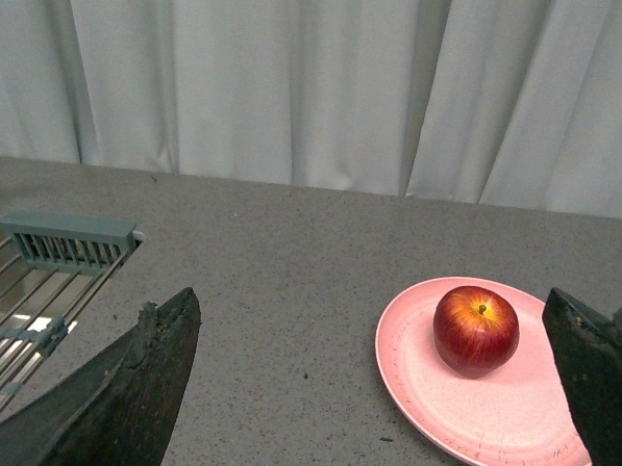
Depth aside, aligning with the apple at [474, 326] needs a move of 12.1 cm right and 20.0 cm down.
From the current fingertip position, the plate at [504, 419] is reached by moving 14.9 cm right, 27.4 cm down and 15.7 cm forward.
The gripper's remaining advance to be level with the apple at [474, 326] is 20.0 cm.
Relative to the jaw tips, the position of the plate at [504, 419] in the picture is lower.
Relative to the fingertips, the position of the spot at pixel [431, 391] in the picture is lower.
